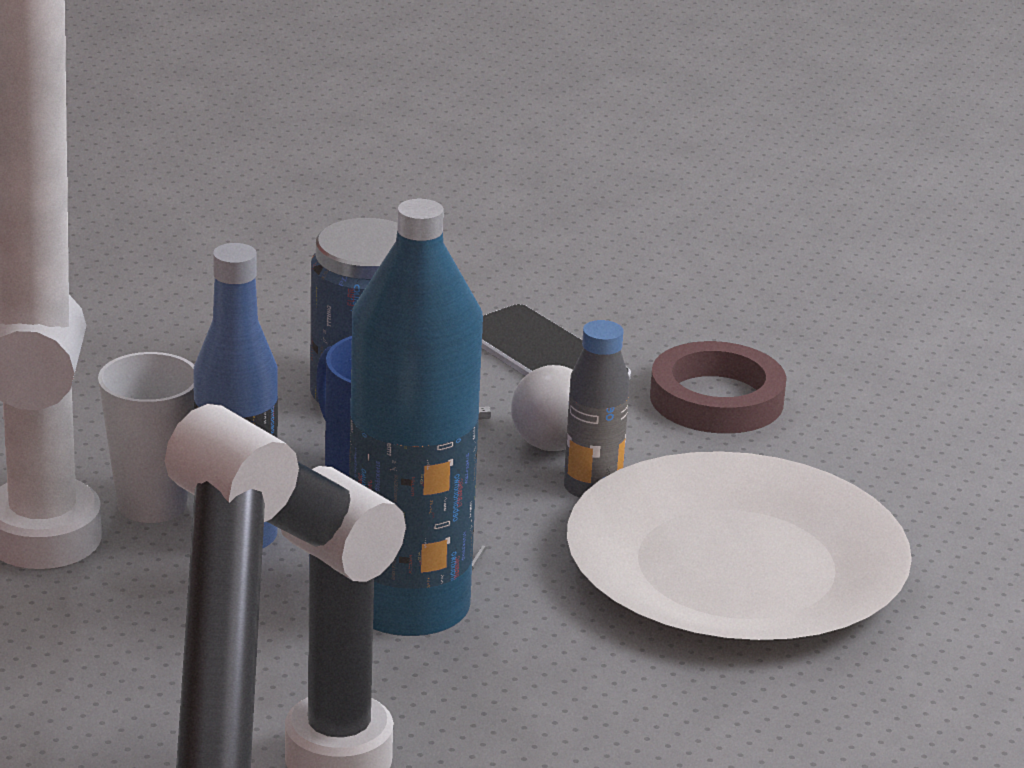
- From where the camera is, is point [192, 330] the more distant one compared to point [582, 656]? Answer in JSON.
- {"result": true}
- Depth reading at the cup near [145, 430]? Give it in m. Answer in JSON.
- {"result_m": 2.01}
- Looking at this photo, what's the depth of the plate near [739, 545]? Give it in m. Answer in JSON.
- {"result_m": 2.06}
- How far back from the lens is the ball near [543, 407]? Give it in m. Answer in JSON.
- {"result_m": 2.13}
